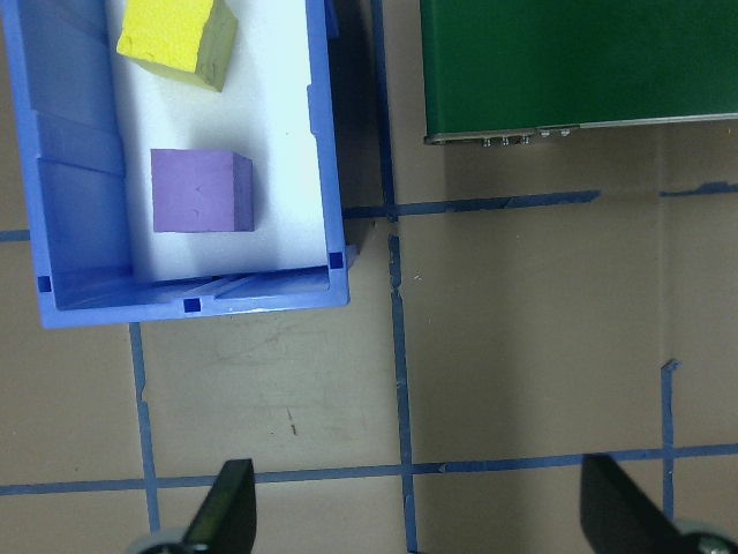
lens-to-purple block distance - 38.0 cm.
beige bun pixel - No beige bun visible.
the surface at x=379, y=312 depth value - 47.8 cm.
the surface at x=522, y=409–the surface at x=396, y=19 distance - 35.9 cm.
